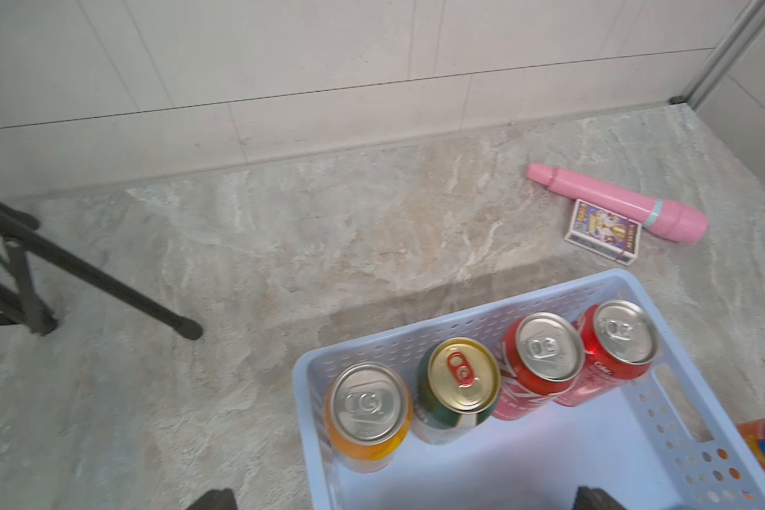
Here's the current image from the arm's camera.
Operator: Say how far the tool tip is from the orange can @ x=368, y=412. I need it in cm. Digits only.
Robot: 15.2
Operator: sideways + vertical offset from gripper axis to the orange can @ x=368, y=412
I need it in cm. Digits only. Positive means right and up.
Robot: (-2.6, -8.7)
